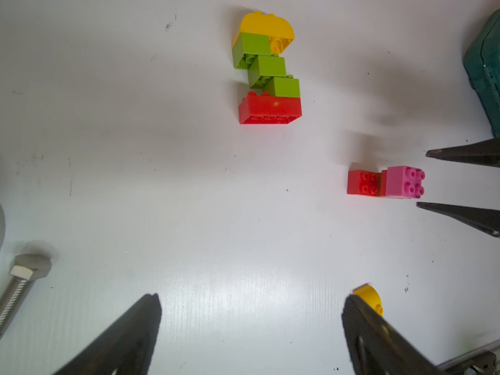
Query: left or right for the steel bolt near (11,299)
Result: Left
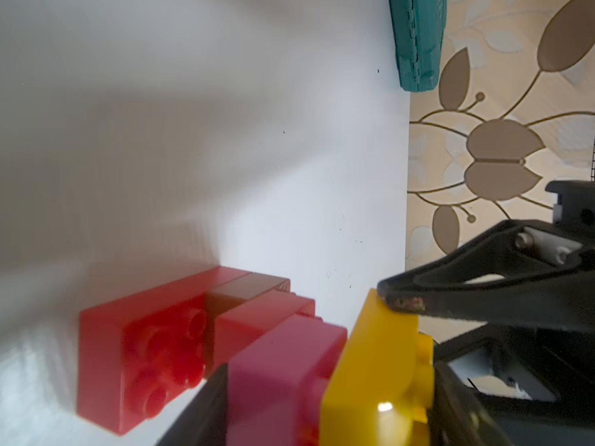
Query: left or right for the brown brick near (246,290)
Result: Left
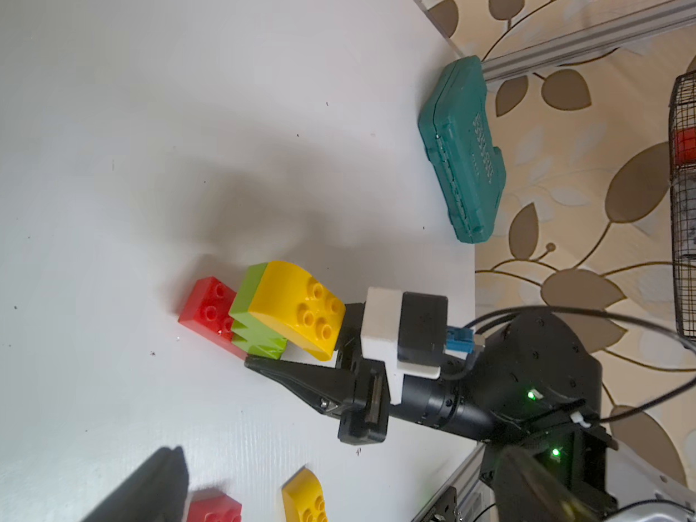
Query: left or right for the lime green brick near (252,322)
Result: Left
